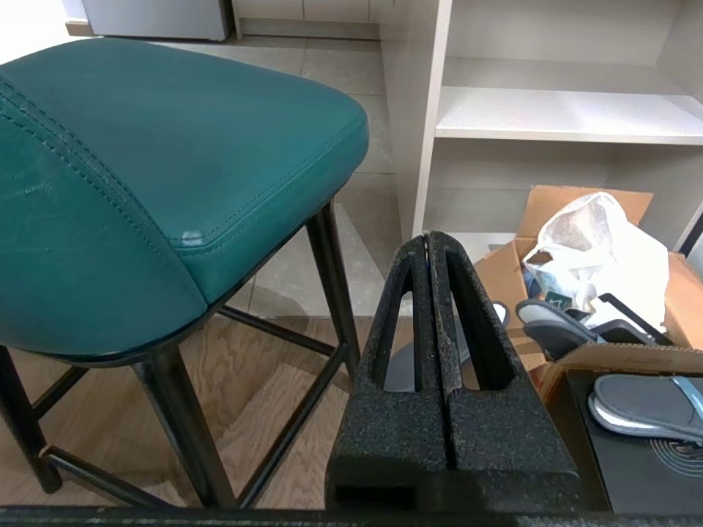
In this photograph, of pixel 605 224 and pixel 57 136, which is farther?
pixel 605 224

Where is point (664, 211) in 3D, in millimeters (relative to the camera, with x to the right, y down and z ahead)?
(692, -114, 977)

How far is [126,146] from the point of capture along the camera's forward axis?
42.7cm

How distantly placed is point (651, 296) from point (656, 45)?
0.602 meters

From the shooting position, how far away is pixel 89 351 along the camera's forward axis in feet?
1.096

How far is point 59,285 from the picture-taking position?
27.8cm

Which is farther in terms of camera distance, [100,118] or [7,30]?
[7,30]

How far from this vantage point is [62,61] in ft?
1.840

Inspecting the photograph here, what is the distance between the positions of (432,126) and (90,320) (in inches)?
24.00

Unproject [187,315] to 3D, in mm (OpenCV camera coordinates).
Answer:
(-120, 39, 356)

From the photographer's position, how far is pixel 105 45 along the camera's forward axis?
1.984 ft

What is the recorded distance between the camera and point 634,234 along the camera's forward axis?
2.473ft

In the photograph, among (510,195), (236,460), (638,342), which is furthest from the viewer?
(510,195)

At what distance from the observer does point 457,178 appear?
127.5cm

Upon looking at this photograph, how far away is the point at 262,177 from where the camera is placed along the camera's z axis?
40.5 centimetres

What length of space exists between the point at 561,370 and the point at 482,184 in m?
0.708

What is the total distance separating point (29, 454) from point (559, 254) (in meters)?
0.923

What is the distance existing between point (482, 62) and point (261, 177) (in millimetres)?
782

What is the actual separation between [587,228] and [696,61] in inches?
17.39

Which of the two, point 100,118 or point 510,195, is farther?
point 510,195

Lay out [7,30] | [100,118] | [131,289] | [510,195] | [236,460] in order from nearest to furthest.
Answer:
[131,289] → [100,118] → [236,460] → [510,195] → [7,30]

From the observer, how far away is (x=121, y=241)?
276 mm

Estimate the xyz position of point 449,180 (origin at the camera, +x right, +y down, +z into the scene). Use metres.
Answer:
(0.273, -0.229, 1.280)
